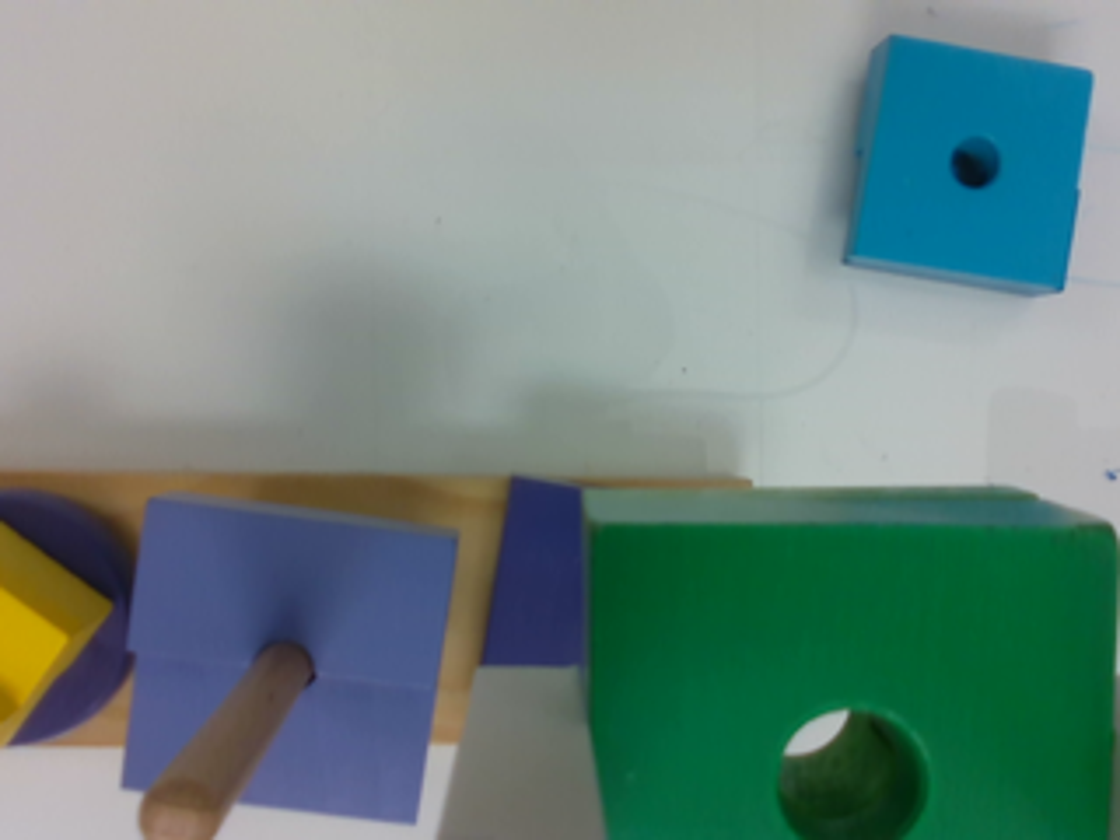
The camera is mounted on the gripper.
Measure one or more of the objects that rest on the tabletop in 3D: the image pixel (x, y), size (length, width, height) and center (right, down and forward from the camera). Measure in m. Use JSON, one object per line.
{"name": "blue square block", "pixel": [971, 159], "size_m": [0.073, 0.071, 0.026], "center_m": [0.131, -0.081, 0.356]}

